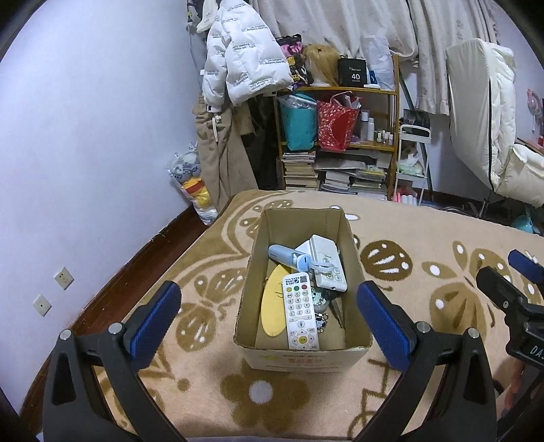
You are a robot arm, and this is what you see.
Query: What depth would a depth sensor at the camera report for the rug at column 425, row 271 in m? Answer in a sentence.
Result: It's about 0.335 m away.
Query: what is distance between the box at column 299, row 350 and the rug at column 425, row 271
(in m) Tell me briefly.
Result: Straight line: 0.335 m.
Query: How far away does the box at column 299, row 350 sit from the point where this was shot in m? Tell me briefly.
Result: Roughly 0.172 m.
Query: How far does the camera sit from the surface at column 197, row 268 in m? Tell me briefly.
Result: 0.438 m, roughly.
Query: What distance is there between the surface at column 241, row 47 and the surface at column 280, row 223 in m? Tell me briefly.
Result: Looks like 0.798 m.
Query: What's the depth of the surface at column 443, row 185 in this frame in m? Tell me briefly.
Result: Approximately 1.143 m.
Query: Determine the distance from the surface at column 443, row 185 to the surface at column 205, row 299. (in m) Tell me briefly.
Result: Just about 1.669 m.
